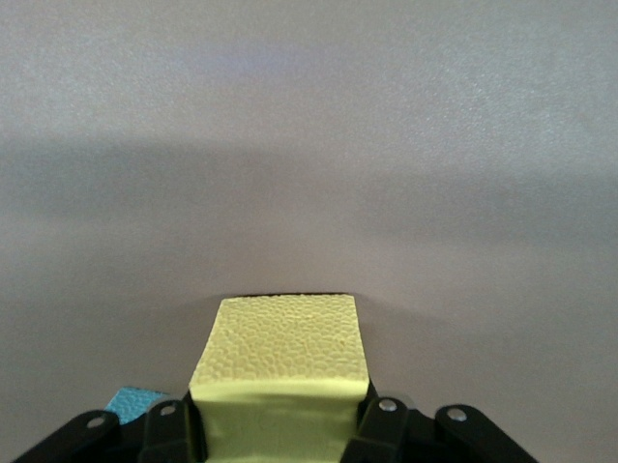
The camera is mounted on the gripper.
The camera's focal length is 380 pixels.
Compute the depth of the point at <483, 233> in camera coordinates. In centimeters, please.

16.4 centimeters

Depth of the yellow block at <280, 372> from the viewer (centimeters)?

12.0 centimeters

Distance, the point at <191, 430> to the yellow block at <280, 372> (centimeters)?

3.1 centimeters

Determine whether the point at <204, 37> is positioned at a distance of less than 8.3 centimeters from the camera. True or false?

false

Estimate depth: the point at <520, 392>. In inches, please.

7.2 inches

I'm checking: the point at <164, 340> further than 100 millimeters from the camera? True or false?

true

